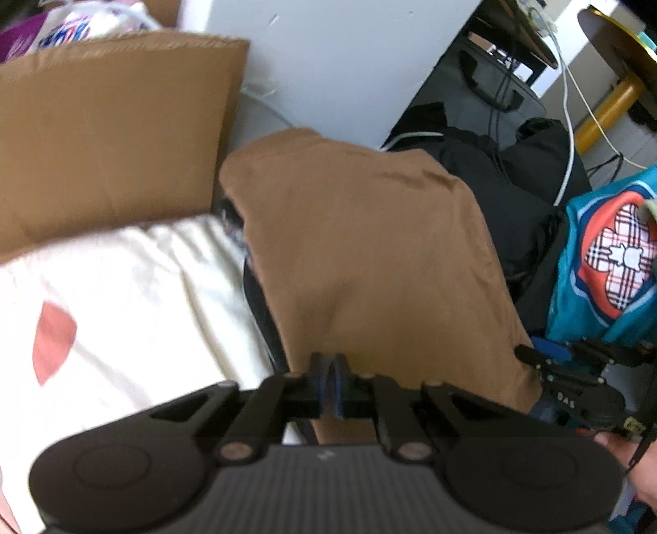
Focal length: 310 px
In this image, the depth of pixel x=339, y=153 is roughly 240 millimetres.
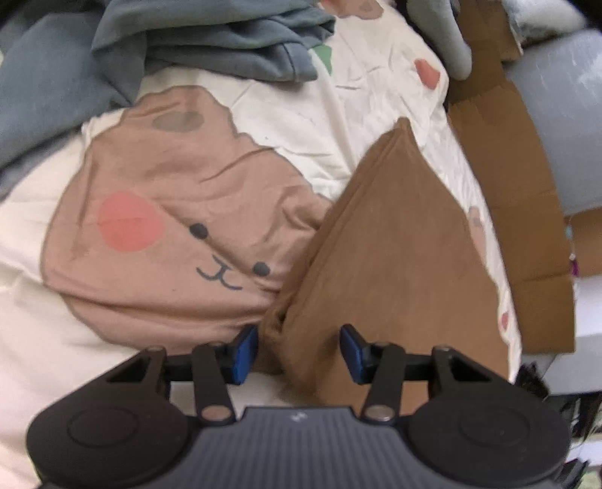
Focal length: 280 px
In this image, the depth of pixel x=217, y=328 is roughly 141 millimetres.
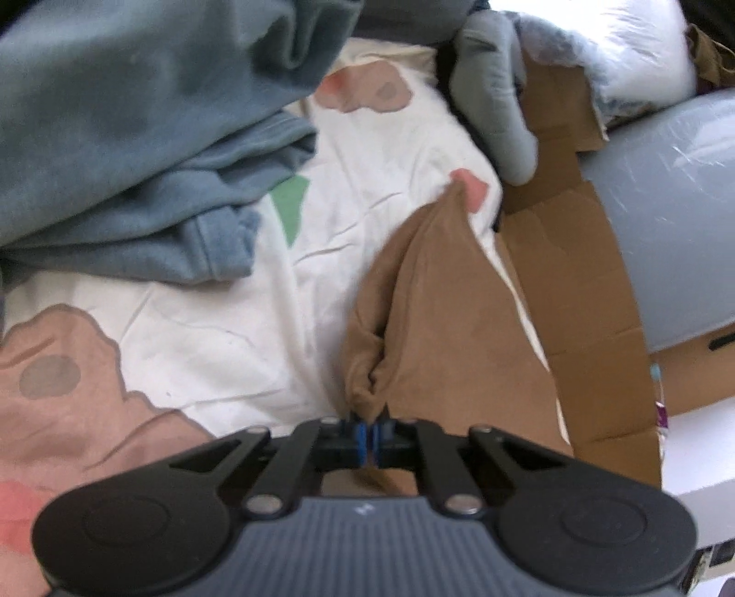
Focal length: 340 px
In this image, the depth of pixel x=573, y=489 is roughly 56 millimetres.
